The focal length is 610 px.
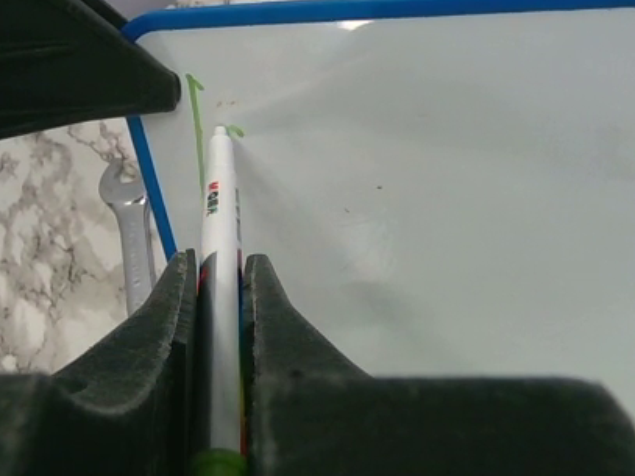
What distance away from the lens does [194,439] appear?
0.309ft

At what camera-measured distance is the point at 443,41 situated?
160mm

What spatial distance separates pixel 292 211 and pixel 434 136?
0.057m

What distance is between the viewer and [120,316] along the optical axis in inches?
14.90

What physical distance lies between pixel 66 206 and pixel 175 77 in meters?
0.283

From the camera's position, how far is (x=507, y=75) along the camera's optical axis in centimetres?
16.0

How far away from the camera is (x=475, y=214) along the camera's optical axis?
18.8 cm

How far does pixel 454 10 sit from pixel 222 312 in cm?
9.6

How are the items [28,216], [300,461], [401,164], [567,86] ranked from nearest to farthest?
[300,461]
[567,86]
[401,164]
[28,216]

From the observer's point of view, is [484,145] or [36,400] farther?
[484,145]

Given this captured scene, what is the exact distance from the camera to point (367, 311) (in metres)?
0.227

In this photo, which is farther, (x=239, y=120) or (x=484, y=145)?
(x=239, y=120)

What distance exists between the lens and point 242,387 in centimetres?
10.1

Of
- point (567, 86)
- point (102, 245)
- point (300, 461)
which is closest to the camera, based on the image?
point (300, 461)

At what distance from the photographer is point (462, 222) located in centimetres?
19.1

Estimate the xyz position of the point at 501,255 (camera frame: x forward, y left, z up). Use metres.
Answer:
(0.194, -0.056, -0.005)

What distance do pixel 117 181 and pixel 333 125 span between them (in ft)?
0.941

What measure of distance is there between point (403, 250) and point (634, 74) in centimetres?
8.4

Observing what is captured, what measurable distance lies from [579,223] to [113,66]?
0.143 m

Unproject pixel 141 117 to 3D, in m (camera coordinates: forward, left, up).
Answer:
(0.207, 0.062, 0.042)

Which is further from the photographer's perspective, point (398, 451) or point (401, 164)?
point (401, 164)

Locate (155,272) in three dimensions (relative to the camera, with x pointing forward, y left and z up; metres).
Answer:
(0.388, 0.105, -0.022)

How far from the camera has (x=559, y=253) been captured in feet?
0.613
